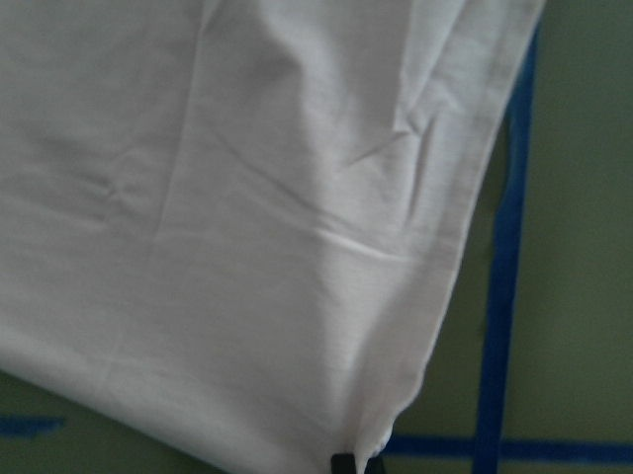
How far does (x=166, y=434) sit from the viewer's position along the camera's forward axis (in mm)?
189

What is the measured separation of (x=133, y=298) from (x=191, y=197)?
0.05 m

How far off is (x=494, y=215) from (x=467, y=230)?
0.01 m

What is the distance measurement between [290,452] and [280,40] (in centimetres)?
15.6

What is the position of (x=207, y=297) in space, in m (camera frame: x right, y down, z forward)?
(-0.045, 0.025, 0.185)

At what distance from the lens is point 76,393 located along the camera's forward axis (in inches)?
7.52

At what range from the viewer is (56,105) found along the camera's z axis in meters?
0.17

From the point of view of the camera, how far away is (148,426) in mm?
189

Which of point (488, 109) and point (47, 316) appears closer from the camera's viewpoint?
point (488, 109)

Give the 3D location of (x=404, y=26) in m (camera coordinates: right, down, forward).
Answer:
(0.031, -0.076, 0.165)

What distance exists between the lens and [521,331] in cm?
18.0

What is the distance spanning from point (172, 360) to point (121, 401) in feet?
0.09

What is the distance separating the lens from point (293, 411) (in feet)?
0.59

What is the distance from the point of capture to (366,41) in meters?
0.17

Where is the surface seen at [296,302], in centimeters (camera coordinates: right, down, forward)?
(-0.9, 2.7, 18.0)

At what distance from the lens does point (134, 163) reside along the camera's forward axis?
177 millimetres

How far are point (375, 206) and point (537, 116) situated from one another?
66 millimetres

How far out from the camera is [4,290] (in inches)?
7.43

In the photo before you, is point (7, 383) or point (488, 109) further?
point (7, 383)

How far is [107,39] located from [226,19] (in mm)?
45
